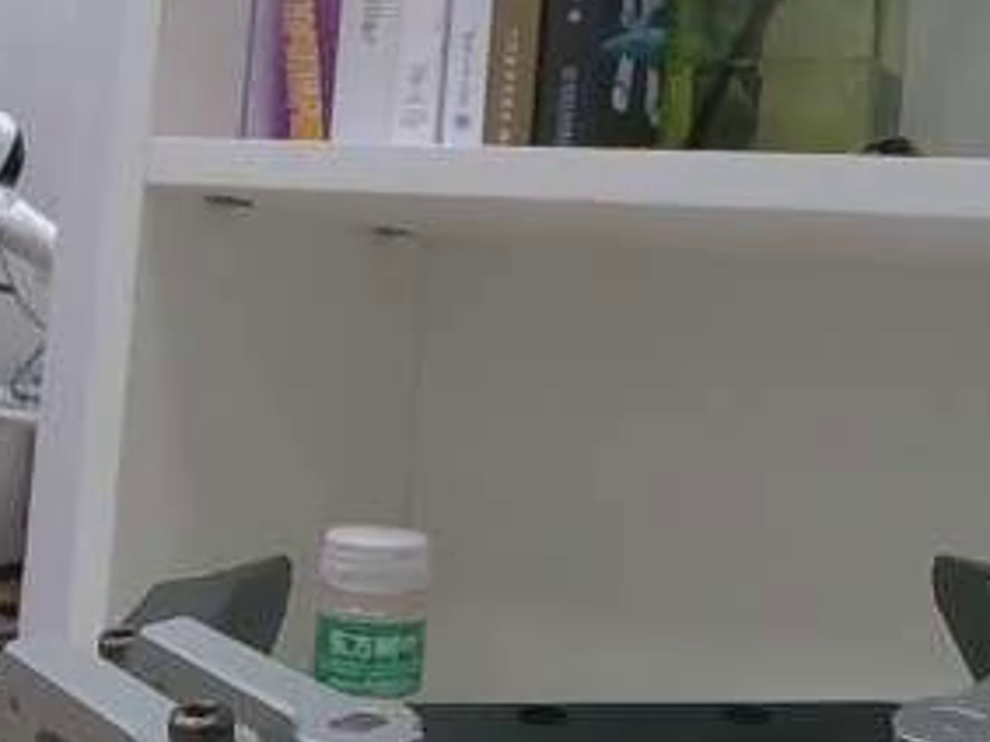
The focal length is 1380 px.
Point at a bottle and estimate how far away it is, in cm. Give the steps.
Location: (372, 617)
Edges: (320, 608), (425, 614)
Span in pixels = sqrt((425 - 320)^2 + (614 - 608)^2) = 105 px
Actual span ≈ 3.8 cm
Depth = focal length * actual span / span in pixels = 1380 * 3.8 / 105 = 49.9 cm
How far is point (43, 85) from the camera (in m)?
4.64
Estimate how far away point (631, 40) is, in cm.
53.2
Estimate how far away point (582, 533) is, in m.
0.69
